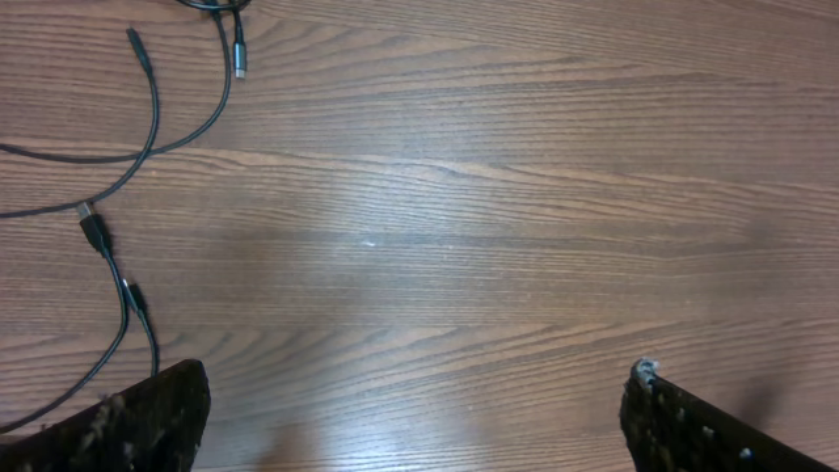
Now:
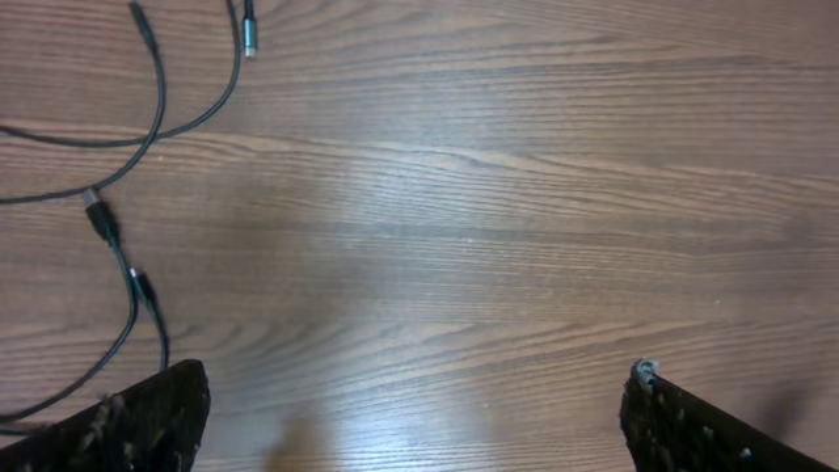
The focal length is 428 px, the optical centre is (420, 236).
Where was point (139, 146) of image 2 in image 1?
[133, 161]
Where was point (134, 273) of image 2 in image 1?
[126, 283]
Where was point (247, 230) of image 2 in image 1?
[236, 240]
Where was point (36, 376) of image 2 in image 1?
[24, 388]
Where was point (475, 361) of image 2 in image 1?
[459, 364]
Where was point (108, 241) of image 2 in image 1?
[101, 253]
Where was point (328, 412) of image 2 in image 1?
[316, 418]
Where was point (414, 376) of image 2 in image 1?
[401, 380]
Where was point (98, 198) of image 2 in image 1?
[93, 211]
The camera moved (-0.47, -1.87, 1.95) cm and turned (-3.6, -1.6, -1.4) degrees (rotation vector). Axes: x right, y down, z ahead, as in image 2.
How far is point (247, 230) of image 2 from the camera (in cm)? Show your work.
Match in image 1: (236, 240)
Lens distortion: small
Without the rotation = (236, 240) rotated by (3.6, 1.6, 1.4) degrees = (250, 209)
Parallax in y = 209 − 230 = -21 px
Pixels from centre = 209 − 236 = -27 px
Depth = (focal length × move down − pixels from centre × move ahead) ÷ parallax = (428 × (-1.87) − (-27) × 1.95) ÷ (-21) = (-800.36 − (-52.65)) ÷ (-21) = -747.71 ÷ (-21) = 35.6 cm
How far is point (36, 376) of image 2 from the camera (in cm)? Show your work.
Match in image 1: (24, 388)
Lens distortion: small
Without the rotation = (24, 388) rotated by (3.6, 1.6, 1.4) degrees = (50, 346)
Parallax in y = 346 − 376 = -30 px
Pixels from centre = 346 − 236 = 110 px
Depth = (focal length × move down − pixels from centre × move ahead) ÷ parallax = (428 × (-1.87) − 110 × 1.95) ÷ (-30) = (-800.36 − 214.5) ÷ (-30) = -1014.86 ÷ (-30) = 33.8 cm
